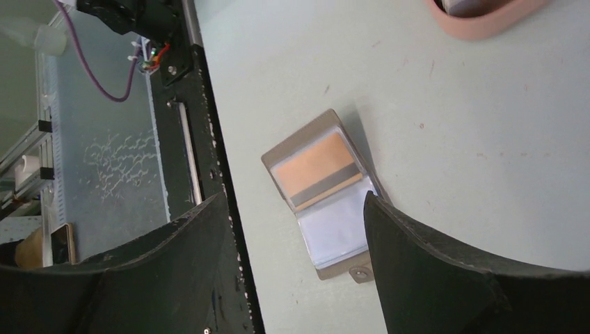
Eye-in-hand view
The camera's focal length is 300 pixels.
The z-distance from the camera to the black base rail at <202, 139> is 45 centimetres.
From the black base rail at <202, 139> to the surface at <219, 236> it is 34 centimetres.
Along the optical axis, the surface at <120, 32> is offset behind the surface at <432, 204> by 17 centimetres.
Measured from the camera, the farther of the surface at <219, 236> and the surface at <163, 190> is the surface at <163, 190>.
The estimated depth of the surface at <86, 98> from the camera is 65 centimetres.
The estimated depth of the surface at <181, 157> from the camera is 46 centimetres.
